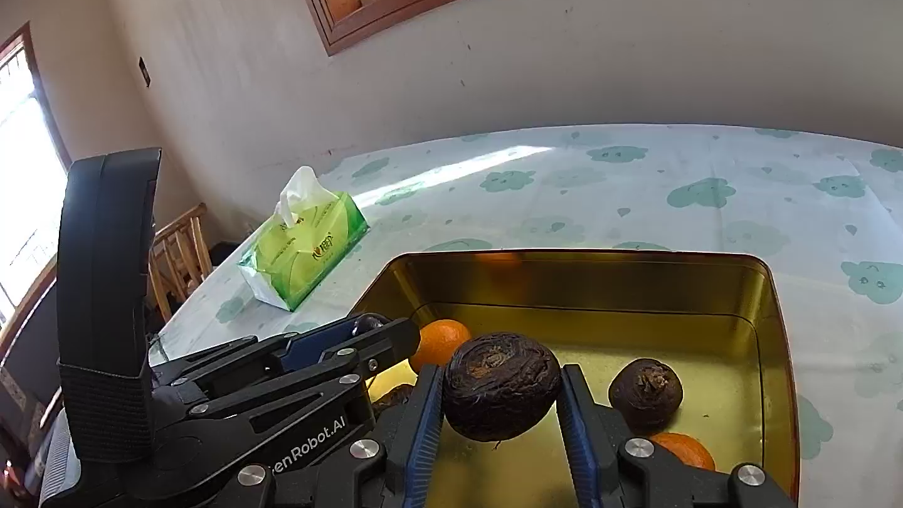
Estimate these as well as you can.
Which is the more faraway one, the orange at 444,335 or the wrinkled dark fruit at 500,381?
That's the orange.

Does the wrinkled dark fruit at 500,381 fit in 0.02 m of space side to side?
No

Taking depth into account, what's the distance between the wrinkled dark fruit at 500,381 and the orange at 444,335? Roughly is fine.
The distance is about 0.12 m.

